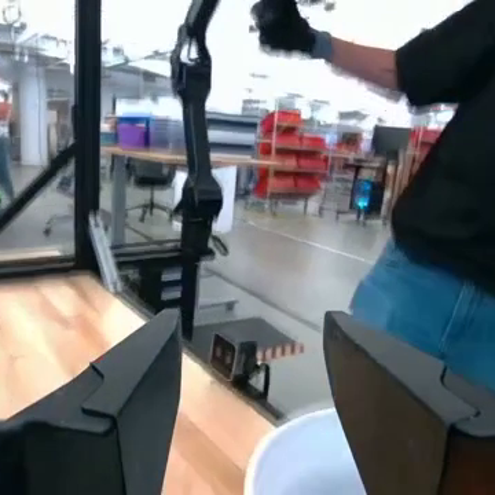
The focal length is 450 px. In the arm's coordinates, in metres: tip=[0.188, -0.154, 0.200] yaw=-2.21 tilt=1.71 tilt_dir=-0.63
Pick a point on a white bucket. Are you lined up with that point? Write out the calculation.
White bucket: pixel (303, 465)
Spot straight below the gripper: below the picture
Offset right in the picture ≈ 0.049 m
Offset up in the picture ≈ 0.104 m
Picture right, in the arm's axes = (cos(yaw), sin(yaw)) = (cos(-2.21), sin(-2.21)) = (-0.597, -0.803)
Picture up, in the arm's axes = (-sin(yaw), cos(yaw)) = (0.803, -0.597)
Move = offset right * picture right + offset up * picture up = 0.049 * (-0.597, -0.803) + 0.104 * (0.803, -0.597) = (0.054, -0.101) m
New position = tip + move = (0.188, -0.154) + (0.054, -0.101) = (0.242, -0.255) m
Distance to move = sqrt(0.054^2 + (-0.101)^2) = 0.115 m
Lined up (within 0.02 m)? 0.115 >= 0.02, so no
